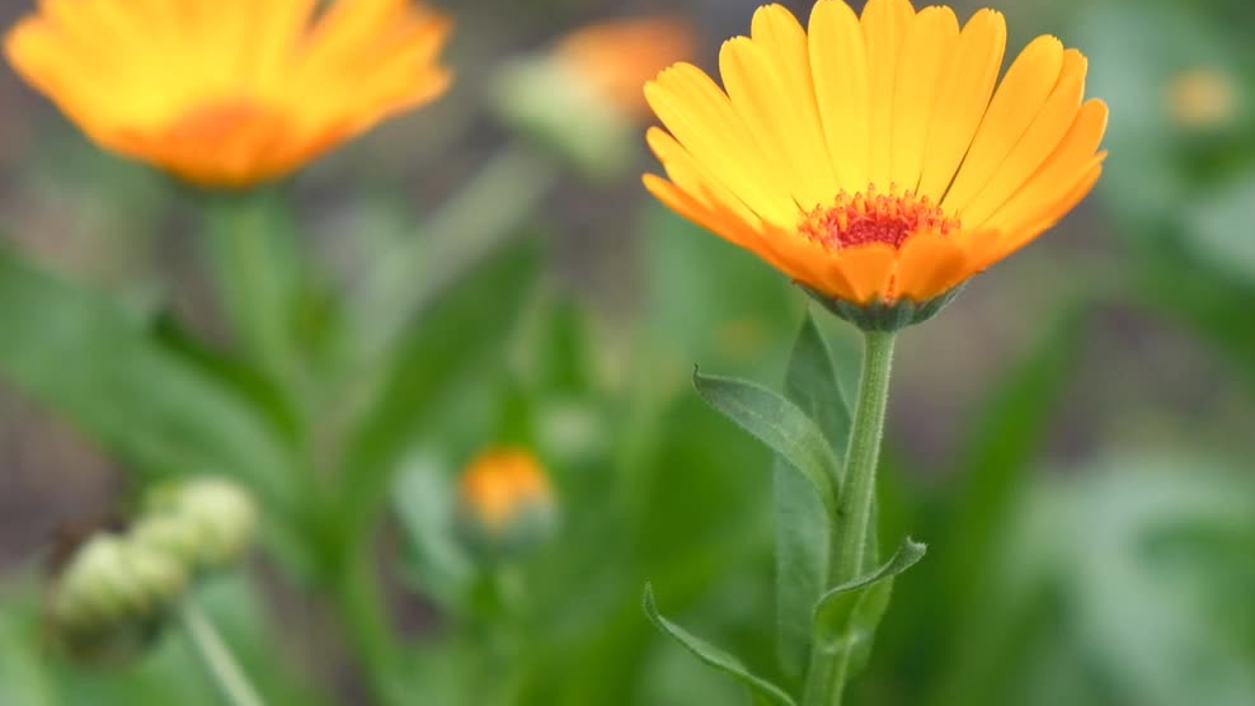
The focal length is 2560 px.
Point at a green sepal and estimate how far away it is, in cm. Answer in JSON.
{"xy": [883, 310], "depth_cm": 26.3}
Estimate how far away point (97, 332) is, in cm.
36.9
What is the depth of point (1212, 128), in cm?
46.5
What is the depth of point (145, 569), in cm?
31.8
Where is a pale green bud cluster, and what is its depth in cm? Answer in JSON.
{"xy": [146, 566], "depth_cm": 31.8}
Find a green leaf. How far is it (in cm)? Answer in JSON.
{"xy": [803, 499], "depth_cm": 28.8}
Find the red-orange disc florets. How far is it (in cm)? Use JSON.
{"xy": [874, 219], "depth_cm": 28.9}
